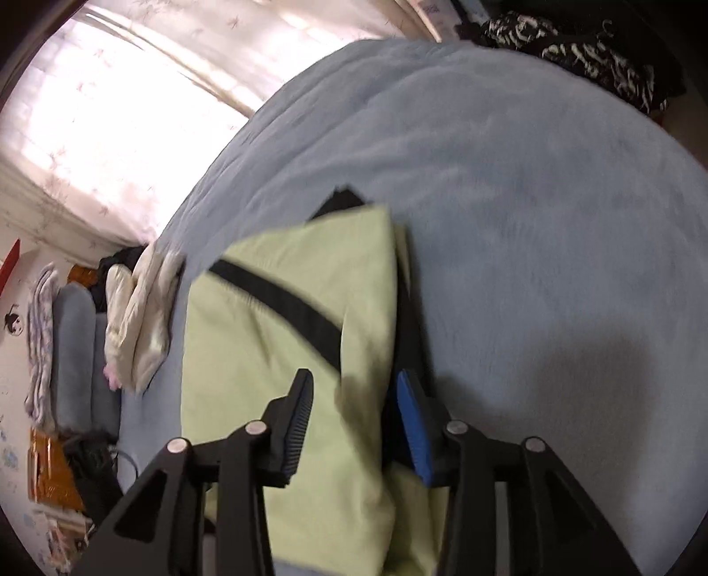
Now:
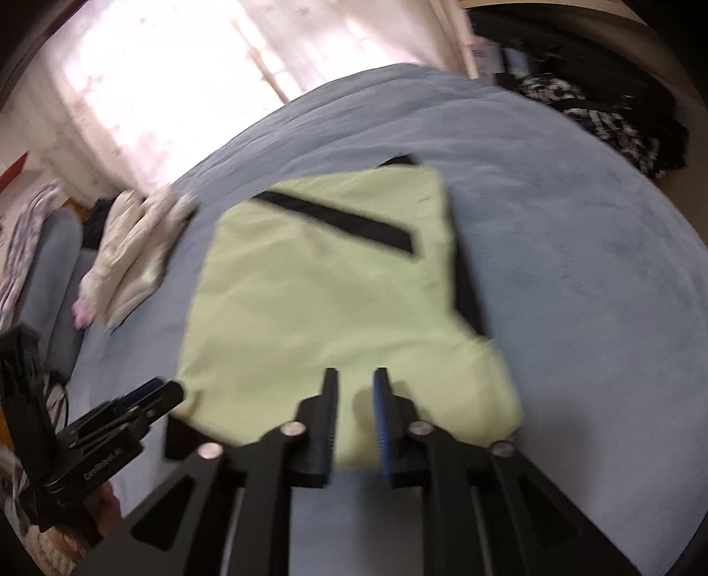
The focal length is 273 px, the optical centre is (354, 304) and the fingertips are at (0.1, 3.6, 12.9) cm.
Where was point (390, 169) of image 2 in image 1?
[326, 222]
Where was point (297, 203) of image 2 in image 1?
[244, 277]
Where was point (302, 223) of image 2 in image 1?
[247, 304]
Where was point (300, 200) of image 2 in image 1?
[247, 272]
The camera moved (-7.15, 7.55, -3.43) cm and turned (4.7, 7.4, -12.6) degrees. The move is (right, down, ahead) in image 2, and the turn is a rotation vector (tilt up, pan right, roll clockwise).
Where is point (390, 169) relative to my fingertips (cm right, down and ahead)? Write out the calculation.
Match in image 1: (326, 222)
Lens distortion: small
With the camera's turn undone = (326, 222) rotated by (-4.7, -7.4, 12.6) degrees = (307, 237)
Shift in x = 307 - 390 = -83 px
Pixels from centre = 307 - 354 = -47 px
Depth = (focal length * move right - pixels from centre * move ahead) / shift = (273 * (-7.15) - (-47) * (-3.43)) / (-83) = (-1951.95 - 161.21) / (-83) = -2113.16 / (-83) = 25.5 cm
Right of the camera ~ 3.7 cm
Down from the camera ~ -13.9 cm
From the fingertips = (right, down, depth) - fingertips = (3.7, -13.9, 25.5) - (0.1, 3.6, 12.9) = (3.6, -17.5, 12.6) cm
Between the fingers? no
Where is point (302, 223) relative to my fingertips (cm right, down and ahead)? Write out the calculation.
Match in image 1: (247, 304)
Lens distortion: small
With the camera's turn undone = (247, 304) rotated by (-4.7, -7.4, 12.6) degrees = (204, 298)
Shift in x = 204 - 302 = -98 px
Pixels from centre = 204 - 354 = -150 px
Depth = (focal length * move right - pixels from centre * move ahead) / shift = (273 * (-7.15) - (-150) * (-3.43)) / (-98) = (-1951.95 - 514.5) / (-98) = -2466.45 / (-98) = 25.2 cm
Right of the camera ~ -5.1 cm
Down from the camera ~ -7.8 cm
From the fingertips = (right, down, depth) - fingertips = (-5.1, -7.8, 25.2) - (0.1, 3.6, 12.9) = (-5.2, -11.4, 12.3) cm
Between the fingers? no
